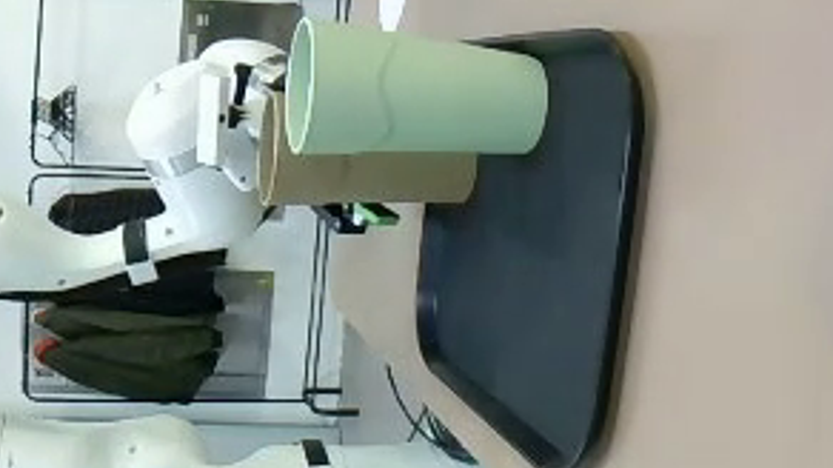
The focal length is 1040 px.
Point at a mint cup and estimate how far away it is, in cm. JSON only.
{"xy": [366, 89], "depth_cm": 60.5}
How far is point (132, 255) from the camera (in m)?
1.01
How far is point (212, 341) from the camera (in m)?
4.46
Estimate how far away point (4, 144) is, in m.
3.90
